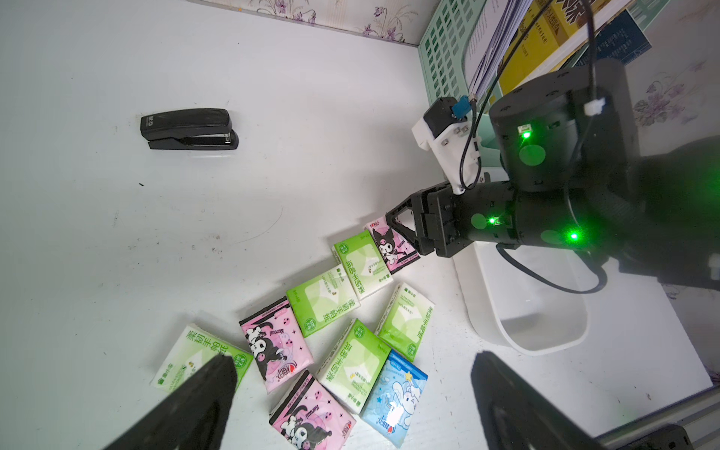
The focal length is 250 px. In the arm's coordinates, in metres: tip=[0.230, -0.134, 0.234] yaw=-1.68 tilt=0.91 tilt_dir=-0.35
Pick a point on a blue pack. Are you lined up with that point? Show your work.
Blue pack: at (391, 405)
Going straight down, the gripper lands at: (301, 348)
Error right in the image ≈ 0.099 m
Error up in the image ≈ -0.053 m
Image right, in the arm's axes = (cos(yaw), sin(yaw)) = (cos(-1.68), sin(-1.68)) = (-0.109, -0.994)
Image up, in the arm's axes = (-sin(yaw), cos(yaw)) = (0.994, -0.109)
Move = error right × image right + error up × image up = 0.099 × (-0.109, -0.994) + (-0.053) × (0.994, -0.109) = (-0.063, -0.093) m
Target = tip + move = (0.230, -0.134) + (-0.063, -0.093) = (0.167, -0.227) m
Length of the move = √((-0.063)² + (-0.093)²) = 0.112 m
Lined up (within 0.02 m)? 0.112 ≥ 0.02, so no
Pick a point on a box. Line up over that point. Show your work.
Box: at (351, 368)
Going straight down, the gripper lands at: (301, 348)
Error right in the image ≈ 0.054 m
Error up in the image ≈ -0.018 m
Image right, in the arm's axes = (cos(yaw), sin(yaw)) = (cos(-1.68), sin(-1.68)) = (-0.109, -0.994)
Image up, in the arm's axes = (-sin(yaw), cos(yaw)) = (0.994, -0.109)
Move = error right × image right + error up × image up = 0.054 × (-0.109, -0.994) + (-0.018) × (0.994, -0.109) = (-0.024, -0.052) m
Target = tip + move = (0.230, -0.134) + (-0.024, -0.052) = (0.206, -0.186) m
Length of the move = √((-0.024)² + (-0.052)²) = 0.057 m
Lined up before the move (within 0.02 m)? 0.057 ≥ 0.02, so no
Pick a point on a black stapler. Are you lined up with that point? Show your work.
Black stapler: at (198, 128)
Going straight down, the gripper lands at: (301, 348)
Error right in the image ≈ -0.146 m
Error up in the image ≈ 0.234 m
Image right, in the arm's axes = (cos(yaw), sin(yaw)) = (cos(-1.68), sin(-1.68)) = (-0.109, -0.994)
Image up, in the arm's axes = (-sin(yaw), cos(yaw)) = (0.994, -0.109)
Move = error right × image right + error up × image up = -0.146 × (-0.109, -0.994) + 0.234 × (0.994, -0.109) = (0.249, 0.120) m
Target = tip + move = (0.230, -0.134) + (0.249, 0.120) = (0.479, -0.014) m
Length of the move = √(0.249² + 0.120²) = 0.276 m
Lined up (within 0.02 m)? 0.276 ≥ 0.02, so no
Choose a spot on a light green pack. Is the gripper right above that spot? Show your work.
Light green pack: at (406, 317)
Going straight down, the gripper lands at: (301, 348)
Error right in the image ≈ 0.123 m
Error up in the image ≈ 0.031 m
Image right, in the arm's axes = (cos(yaw), sin(yaw)) = (cos(-1.68), sin(-1.68)) = (-0.109, -0.994)
Image up, in the arm's axes = (-sin(yaw), cos(yaw)) = (0.994, -0.109)
Move = error right × image right + error up × image up = 0.123 × (-0.109, -0.994) + 0.031 × (0.994, -0.109) = (0.017, -0.126) m
Target = tip + move = (0.230, -0.134) + (0.017, -0.126) = (0.247, -0.260) m
Length of the move = √(0.017² + (-0.126)²) = 0.127 m
Lined up (within 0.02 m)? 0.127 ≥ 0.02, so no
